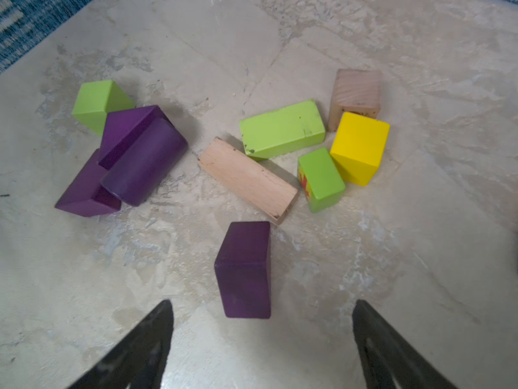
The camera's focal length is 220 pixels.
I want a half-size crop that includes the purple cylinder at pixel (147, 161). Which half do I discard, right or left? Answer in JSON. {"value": "right"}
The arm sets a ruler down so it separates the plain wooden bar at pixel (251, 181) from the brown wooden cube at pixel (356, 84). Which side of the ruler is the brown wooden cube at pixel (356, 84) on in the image, right or left? Answer in JSON. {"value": "right"}
Which direction, as seen by the camera, would carry the brown wooden cube at pixel (356, 84) toward the plain wooden bar at pixel (251, 181) rather than away from it: right or left? Answer in JSON. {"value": "left"}
Looking at this photo's reflection in a mirror, which side of the picture is the purple cylinder at pixel (147, 161) on, right or left? Answer in JSON. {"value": "right"}
